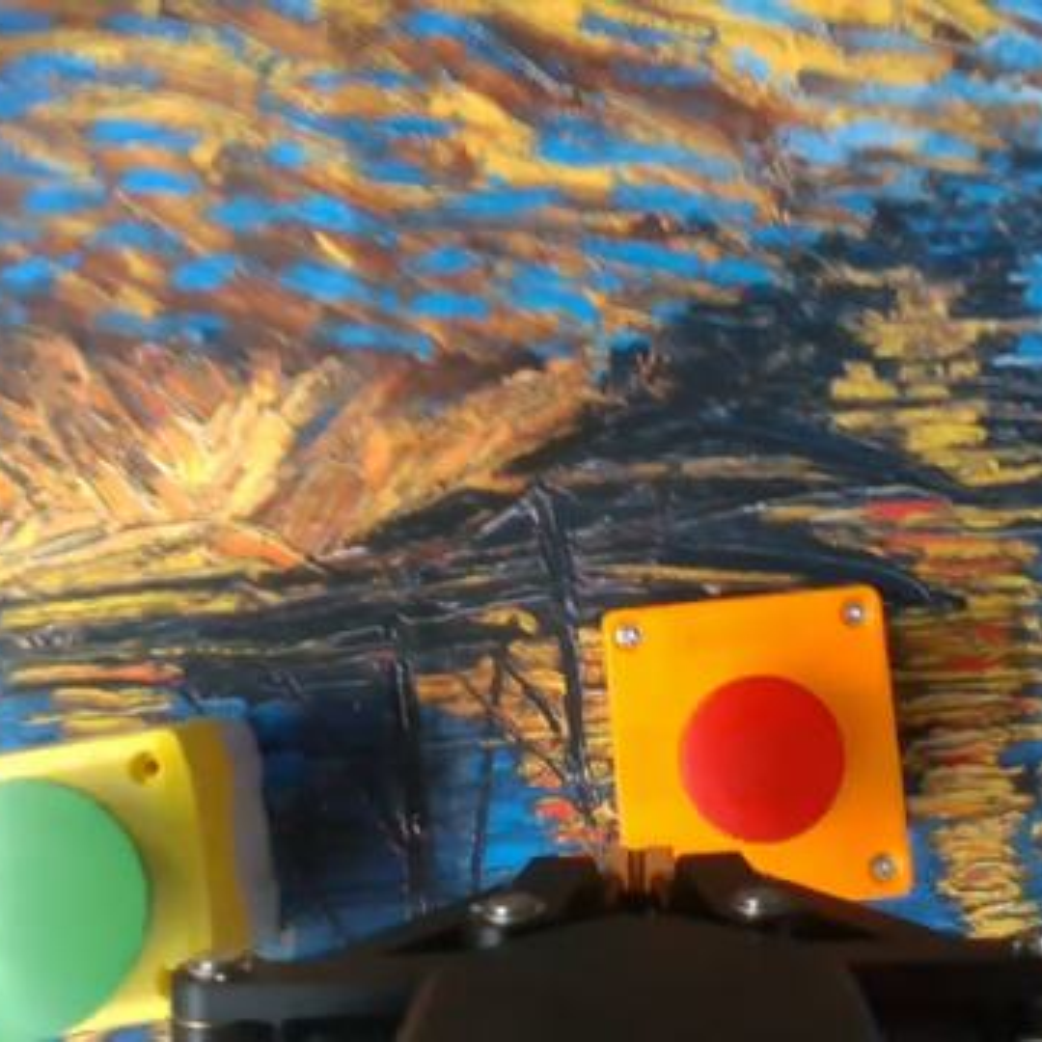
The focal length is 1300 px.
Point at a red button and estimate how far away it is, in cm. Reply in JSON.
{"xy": [762, 739], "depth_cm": 30.7}
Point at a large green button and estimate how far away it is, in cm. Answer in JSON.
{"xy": [18, 887], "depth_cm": 29.8}
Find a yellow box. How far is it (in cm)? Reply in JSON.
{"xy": [172, 777], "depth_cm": 32.5}
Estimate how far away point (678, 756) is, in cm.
32.6
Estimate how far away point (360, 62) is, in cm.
40.7
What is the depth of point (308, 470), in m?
0.40
